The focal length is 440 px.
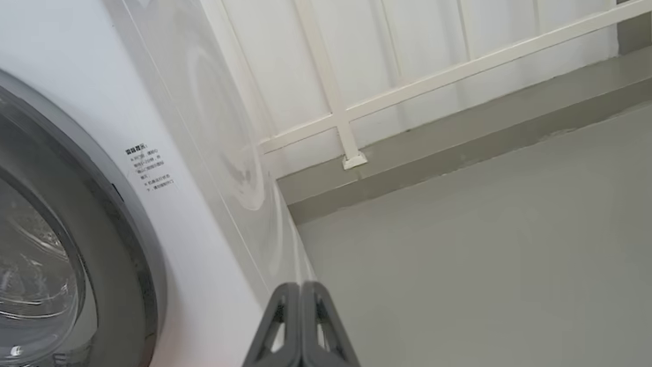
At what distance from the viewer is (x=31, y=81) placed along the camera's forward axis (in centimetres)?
39.0

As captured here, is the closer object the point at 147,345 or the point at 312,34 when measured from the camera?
the point at 147,345

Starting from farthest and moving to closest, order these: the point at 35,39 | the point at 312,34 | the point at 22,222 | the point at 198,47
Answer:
the point at 312,34 → the point at 198,47 → the point at 22,222 → the point at 35,39

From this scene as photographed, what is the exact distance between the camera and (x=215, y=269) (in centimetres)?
47.0

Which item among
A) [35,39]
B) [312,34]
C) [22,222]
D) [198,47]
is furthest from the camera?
[312,34]

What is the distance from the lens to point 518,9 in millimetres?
1410

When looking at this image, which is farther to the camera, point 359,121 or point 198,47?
point 359,121

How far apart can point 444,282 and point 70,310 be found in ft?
2.269

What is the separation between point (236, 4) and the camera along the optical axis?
1429 mm

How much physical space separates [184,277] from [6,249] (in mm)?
240

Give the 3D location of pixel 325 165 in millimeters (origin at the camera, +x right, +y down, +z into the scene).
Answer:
(-8, -59, 1558)

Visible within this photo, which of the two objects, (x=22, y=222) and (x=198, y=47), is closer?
(x=22, y=222)

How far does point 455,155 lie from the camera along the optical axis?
53.12 inches

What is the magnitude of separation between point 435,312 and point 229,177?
1.610ft

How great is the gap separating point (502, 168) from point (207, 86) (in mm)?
931

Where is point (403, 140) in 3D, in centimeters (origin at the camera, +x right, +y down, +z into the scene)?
(25.3, -13.9, 152.9)

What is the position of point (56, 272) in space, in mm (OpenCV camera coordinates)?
(-340, 109, 507)

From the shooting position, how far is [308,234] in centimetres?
132.4

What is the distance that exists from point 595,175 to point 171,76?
100.3 cm

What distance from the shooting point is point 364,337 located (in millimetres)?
816

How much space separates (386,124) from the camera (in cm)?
159.2

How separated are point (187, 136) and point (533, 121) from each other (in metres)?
1.137

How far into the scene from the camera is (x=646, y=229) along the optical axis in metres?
0.849
